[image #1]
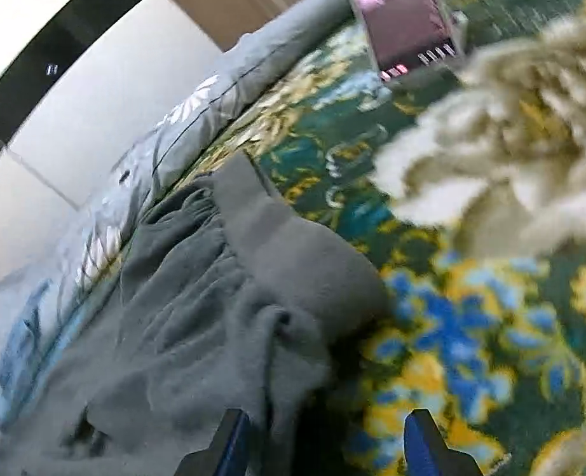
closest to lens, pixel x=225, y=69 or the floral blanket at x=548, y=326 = The floral blanket at x=548, y=326
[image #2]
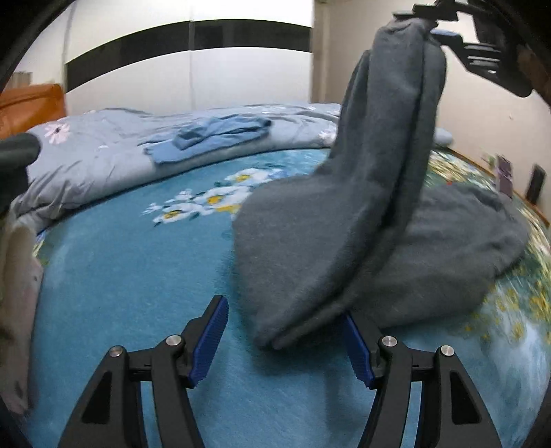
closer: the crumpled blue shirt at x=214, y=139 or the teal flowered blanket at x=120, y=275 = The teal flowered blanket
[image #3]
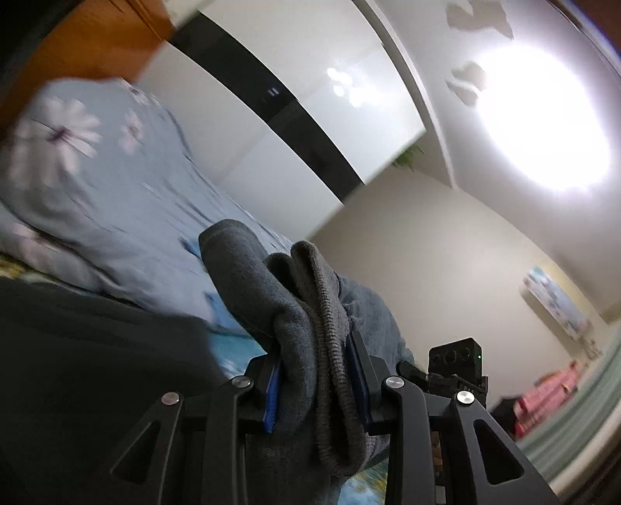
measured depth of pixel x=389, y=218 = 3.147 m
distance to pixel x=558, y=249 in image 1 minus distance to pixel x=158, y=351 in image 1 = -0.090 m
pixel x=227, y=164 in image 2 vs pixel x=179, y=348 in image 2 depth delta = 0.319 m
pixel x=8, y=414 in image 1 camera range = 0.565 m
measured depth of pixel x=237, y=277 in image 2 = 0.181 m
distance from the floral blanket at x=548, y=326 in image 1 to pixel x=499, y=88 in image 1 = 0.166 m
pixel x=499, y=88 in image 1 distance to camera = 0.212 m
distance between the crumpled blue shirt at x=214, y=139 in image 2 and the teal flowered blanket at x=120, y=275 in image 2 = 0.329 m
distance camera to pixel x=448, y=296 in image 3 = 2.314 m
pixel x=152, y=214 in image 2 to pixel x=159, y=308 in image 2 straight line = 0.168 m
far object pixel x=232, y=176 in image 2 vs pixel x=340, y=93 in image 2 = Pixel x=340, y=93 in image 2
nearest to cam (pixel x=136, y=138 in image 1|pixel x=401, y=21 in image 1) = Pixel x=401, y=21 in image 1
